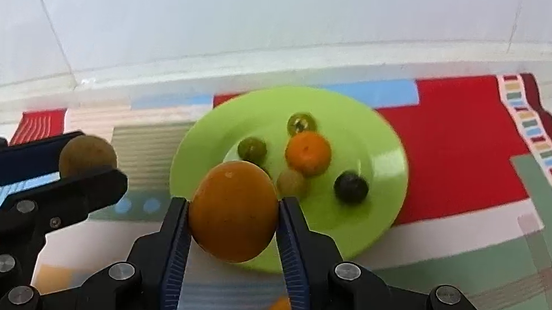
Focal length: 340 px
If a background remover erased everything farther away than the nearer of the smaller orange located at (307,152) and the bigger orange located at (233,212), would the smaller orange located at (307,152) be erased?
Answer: yes
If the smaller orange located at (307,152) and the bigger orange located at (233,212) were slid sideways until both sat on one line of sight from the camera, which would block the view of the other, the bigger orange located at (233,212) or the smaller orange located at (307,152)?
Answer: the bigger orange
